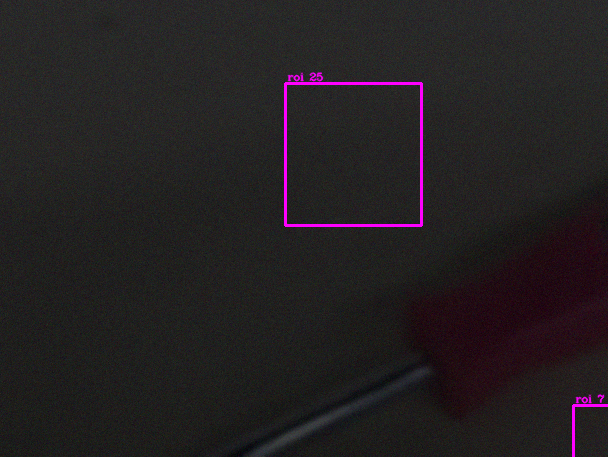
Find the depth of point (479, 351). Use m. 0.153 m
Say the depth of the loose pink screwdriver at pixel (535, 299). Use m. 0.155 m
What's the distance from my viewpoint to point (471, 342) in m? 0.154 m
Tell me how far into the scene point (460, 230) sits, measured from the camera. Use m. 0.183 m
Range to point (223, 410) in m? 0.159 m
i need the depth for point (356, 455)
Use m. 0.154 m
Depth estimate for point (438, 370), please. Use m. 0.157 m
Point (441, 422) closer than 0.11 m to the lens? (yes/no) no
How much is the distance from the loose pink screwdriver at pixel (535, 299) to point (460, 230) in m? 0.031 m
